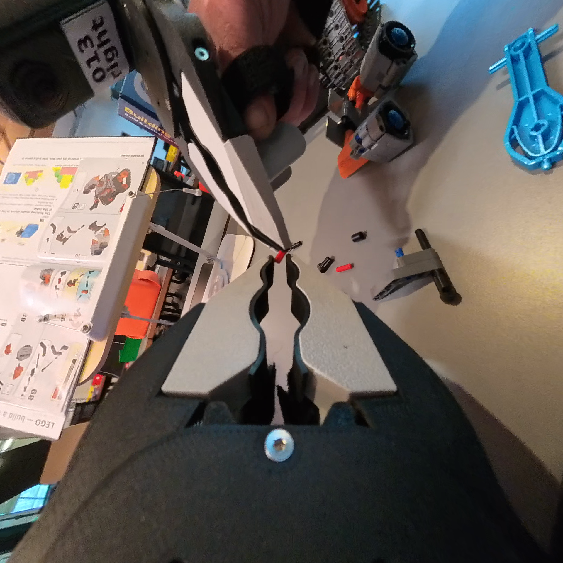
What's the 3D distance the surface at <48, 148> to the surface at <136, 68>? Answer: 39.9 cm
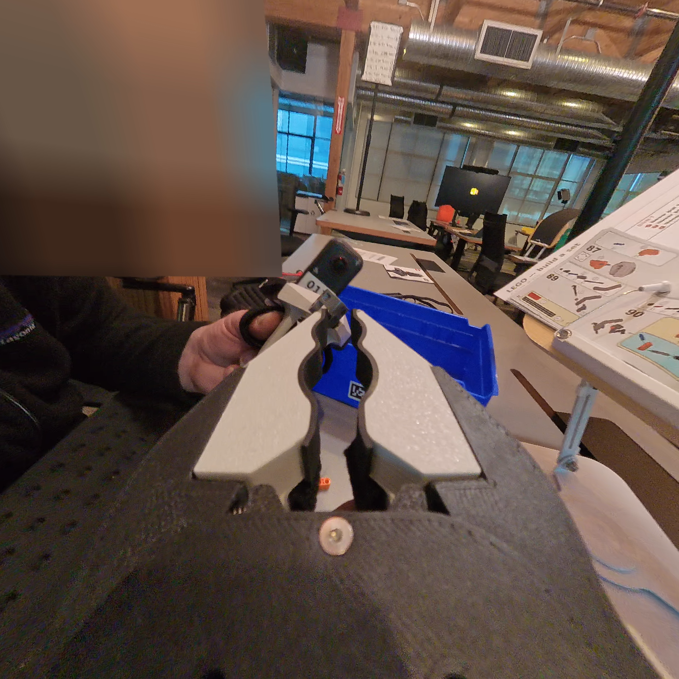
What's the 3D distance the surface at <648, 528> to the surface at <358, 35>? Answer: 629.5 cm
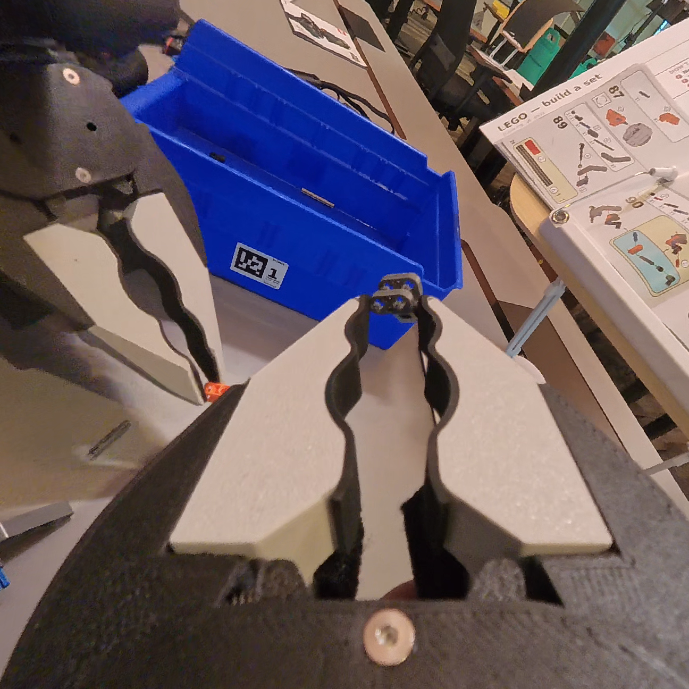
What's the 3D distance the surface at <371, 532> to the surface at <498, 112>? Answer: 297.9 cm
